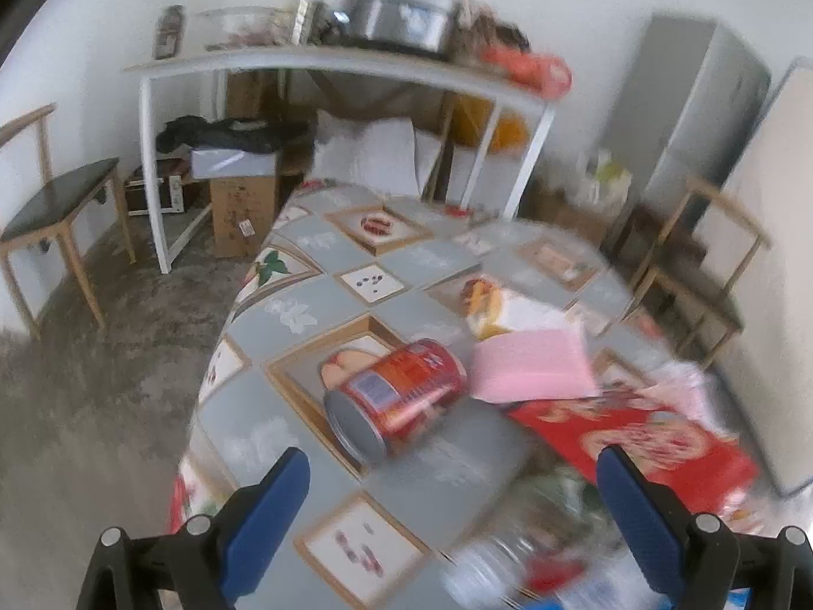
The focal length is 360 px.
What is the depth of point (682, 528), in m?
0.064
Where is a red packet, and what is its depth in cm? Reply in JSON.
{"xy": [675, 453], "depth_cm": 21.8}
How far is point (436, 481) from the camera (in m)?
0.262
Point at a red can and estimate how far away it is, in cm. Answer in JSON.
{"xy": [385, 405], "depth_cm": 22.4}
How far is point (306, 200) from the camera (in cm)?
51.3
